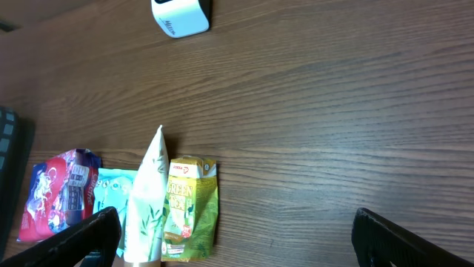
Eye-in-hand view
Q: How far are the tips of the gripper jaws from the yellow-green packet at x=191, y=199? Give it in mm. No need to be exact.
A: ~223 mm
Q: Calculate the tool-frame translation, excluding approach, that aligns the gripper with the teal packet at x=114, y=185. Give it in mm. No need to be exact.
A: left by 193 mm / down by 164 mm
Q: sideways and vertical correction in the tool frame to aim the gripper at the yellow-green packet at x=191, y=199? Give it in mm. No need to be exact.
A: left by 56 mm / down by 133 mm
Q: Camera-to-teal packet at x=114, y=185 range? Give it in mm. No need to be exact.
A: ~381 mm
